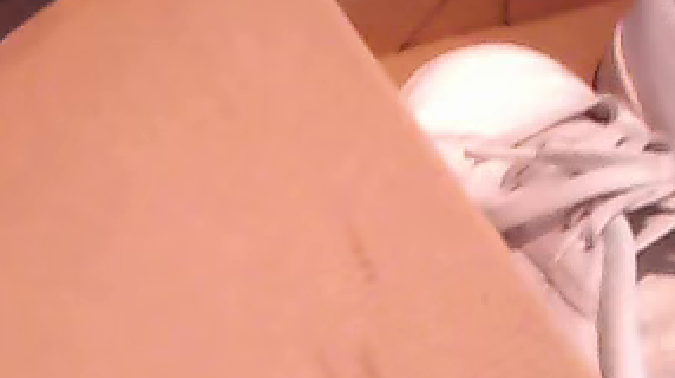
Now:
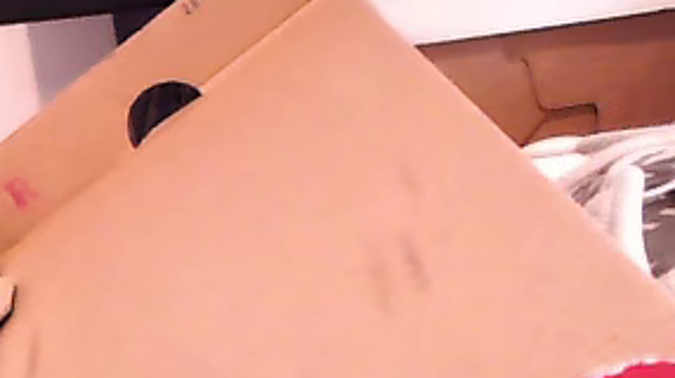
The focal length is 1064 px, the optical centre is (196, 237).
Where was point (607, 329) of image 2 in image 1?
out of view
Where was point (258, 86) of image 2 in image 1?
[137, 14]
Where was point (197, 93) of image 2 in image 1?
out of view
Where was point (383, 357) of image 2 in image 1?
out of view
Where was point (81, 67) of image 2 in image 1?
out of view
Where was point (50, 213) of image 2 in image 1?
out of view
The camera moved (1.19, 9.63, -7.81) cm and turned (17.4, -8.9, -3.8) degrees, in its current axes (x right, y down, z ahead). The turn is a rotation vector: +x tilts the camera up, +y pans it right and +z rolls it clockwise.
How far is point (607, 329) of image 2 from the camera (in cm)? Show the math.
In image 1: out of view, so can't triangulate
Depth by eye: about 21.9 cm
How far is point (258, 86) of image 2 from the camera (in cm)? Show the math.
In image 1: (137, 14)
Lens distortion: small
Corrected for the turn = (137, 14) rotated by (-17.4, 8.9, 3.8) degrees = (307, 343)
Disparity in y = 343 - 86 = 257 px
Pixels from centre = 343 - 237 = 106 px
Depth = (focal length * move down - pixels from centre * move ahead) / disparity = (1064 * 9.63 - 106 * (-7.81)) / 257 = (10246.32 - (-827.86)) / 257 = 11074.18 / 257 = 43.1 cm
